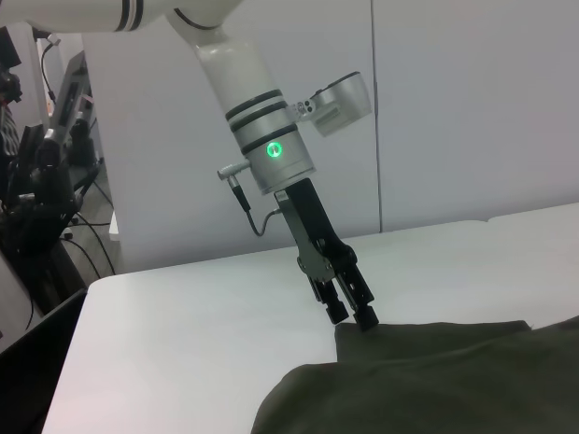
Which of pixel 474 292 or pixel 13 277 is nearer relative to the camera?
pixel 474 292

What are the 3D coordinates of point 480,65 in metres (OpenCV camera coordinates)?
(0.287, -0.227, 0.854)

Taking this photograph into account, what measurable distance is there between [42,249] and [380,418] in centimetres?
150.7

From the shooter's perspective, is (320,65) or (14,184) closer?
(320,65)

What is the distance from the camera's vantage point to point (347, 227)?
899mm

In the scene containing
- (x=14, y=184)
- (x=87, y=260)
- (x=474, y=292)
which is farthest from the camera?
(x=87, y=260)

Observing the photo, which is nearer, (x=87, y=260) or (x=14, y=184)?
(x=14, y=184)

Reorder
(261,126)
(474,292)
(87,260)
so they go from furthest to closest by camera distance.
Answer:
(87,260) > (474,292) > (261,126)

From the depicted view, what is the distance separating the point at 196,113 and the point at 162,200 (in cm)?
13.9

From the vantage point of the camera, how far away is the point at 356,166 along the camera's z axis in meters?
0.87

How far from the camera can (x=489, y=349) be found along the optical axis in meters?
0.51

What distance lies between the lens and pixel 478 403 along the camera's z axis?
44.2 cm

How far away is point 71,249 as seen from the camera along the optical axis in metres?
1.93

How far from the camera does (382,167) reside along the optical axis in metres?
0.88

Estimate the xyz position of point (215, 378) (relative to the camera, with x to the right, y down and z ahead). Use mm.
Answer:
(-69, 151, 529)

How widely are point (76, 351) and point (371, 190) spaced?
488 mm

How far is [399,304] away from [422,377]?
16.4 centimetres

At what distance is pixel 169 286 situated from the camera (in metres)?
0.76

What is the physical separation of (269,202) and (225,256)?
0.11 meters

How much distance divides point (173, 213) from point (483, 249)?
1.467 ft

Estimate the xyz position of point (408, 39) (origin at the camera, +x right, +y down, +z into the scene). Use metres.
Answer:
(0.172, -0.256, 0.821)

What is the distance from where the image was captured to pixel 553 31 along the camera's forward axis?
86.0 centimetres

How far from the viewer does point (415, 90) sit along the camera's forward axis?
33.35 inches
